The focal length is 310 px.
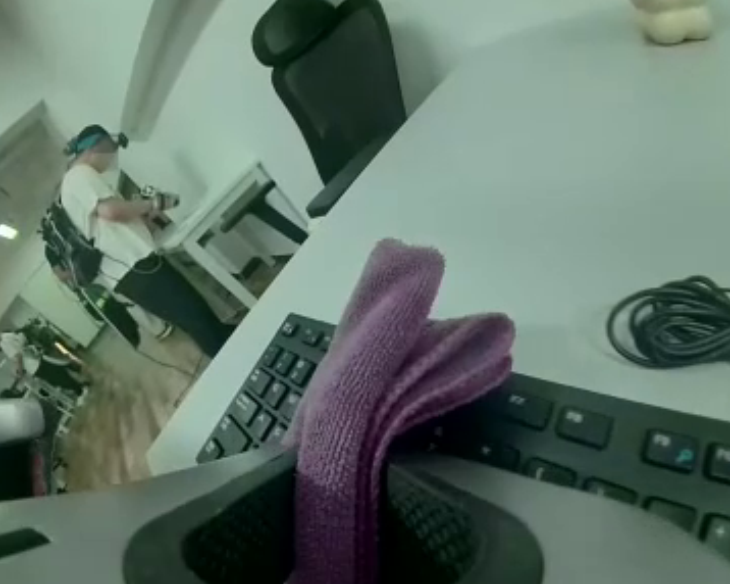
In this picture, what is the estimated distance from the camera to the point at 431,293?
0.10 meters

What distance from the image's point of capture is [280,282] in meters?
0.32

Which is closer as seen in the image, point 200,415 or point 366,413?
point 366,413

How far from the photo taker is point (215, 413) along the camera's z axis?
0.744ft

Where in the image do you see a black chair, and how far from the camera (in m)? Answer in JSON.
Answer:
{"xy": [337, 70], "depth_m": 0.748}

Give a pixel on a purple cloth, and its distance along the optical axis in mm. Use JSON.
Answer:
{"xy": [382, 364], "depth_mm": 94}

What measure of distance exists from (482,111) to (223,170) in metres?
1.73

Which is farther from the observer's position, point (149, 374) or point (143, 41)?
point (149, 374)

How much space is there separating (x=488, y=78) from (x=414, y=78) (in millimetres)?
457

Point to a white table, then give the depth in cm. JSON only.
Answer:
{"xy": [606, 170], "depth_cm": 17.4}

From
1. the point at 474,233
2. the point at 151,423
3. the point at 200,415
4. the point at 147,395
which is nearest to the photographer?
the point at 474,233

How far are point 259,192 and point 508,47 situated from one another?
0.80 m

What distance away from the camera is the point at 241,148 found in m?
1.42

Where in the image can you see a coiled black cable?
(718,329)

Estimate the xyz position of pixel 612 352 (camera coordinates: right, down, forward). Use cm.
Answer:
(10.3, 2.4, 10.9)

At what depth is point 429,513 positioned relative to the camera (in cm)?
7.1

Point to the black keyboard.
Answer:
[708, 466]

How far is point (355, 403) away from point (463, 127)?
0.36 metres

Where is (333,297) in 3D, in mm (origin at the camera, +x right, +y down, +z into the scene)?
(-25, 4, 246)

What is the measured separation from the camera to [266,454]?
8.9 centimetres

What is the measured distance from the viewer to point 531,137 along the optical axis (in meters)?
0.25

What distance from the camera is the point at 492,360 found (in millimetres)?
105
